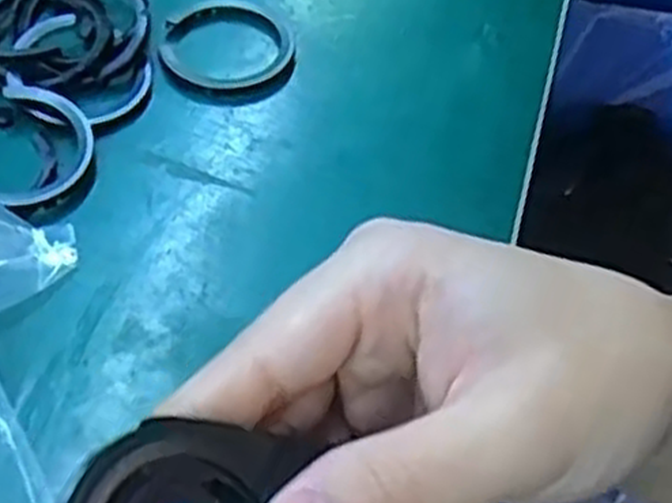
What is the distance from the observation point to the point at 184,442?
0.608 feet

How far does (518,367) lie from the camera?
0.648 feet

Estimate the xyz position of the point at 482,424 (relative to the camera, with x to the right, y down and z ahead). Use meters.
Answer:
(0.029, 0.035, 0.192)

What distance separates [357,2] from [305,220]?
10.7 centimetres

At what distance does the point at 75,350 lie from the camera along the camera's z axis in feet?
0.90

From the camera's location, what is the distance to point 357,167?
1.080 ft

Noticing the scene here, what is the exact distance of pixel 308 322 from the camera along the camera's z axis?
7.78 inches

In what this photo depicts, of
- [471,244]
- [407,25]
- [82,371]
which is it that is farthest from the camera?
[407,25]

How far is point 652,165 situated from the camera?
823 mm

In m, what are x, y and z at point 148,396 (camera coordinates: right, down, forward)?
(-0.054, 0.041, 0.269)

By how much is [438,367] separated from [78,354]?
11.9 cm

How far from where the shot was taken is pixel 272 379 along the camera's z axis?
0.20 meters

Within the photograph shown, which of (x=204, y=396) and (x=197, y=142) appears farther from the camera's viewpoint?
(x=197, y=142)

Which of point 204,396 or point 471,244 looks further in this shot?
point 471,244

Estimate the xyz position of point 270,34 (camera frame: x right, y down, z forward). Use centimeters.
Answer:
(-2.5, -8.3, 36.3)

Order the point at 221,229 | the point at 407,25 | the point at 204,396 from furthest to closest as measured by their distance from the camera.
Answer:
1. the point at 407,25
2. the point at 221,229
3. the point at 204,396

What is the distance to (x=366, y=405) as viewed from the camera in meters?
0.23

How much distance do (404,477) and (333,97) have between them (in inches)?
7.40

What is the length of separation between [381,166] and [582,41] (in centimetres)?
59.9

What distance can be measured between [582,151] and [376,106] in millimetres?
512

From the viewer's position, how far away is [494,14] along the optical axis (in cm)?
38.1

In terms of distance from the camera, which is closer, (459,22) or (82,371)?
(82,371)

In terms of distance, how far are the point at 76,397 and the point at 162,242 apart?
61 mm
